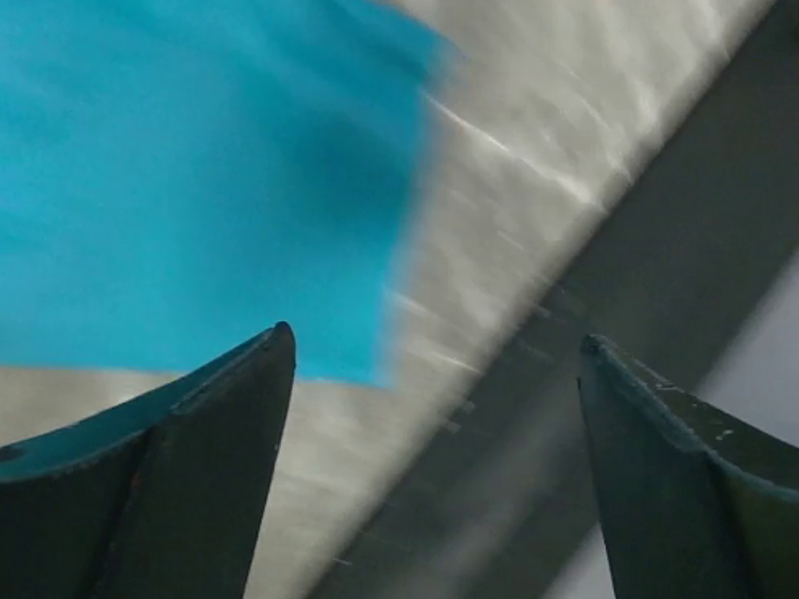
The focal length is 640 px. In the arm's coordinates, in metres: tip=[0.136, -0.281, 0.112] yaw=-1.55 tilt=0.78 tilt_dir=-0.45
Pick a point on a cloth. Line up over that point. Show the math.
Cloth: at (182, 135)
Going straight down, the gripper lands at: (339, 268)
Error right in the picture ≈ -0.050 m
Error up in the picture ≈ 0.048 m
Picture right, in the arm's axes = (cos(yaw), sin(yaw)) = (cos(-1.55), sin(-1.55)) = (0.021, -1.000)
Picture up, in the arm's axes = (-sin(yaw), cos(yaw)) = (1.000, 0.021)
Move = error right × picture right + error up × picture up = -0.050 × (0.021, -1.000) + 0.048 × (1.000, 0.021) = (0.047, 0.051) m
New position = tip + move = (0.136, -0.281) + (0.047, 0.051) = (0.183, -0.230) m
Length of the move = √(0.047² + 0.051²) = 0.069 m
Already lined up (within 0.02 m)? 0.069 ≥ 0.02, so no
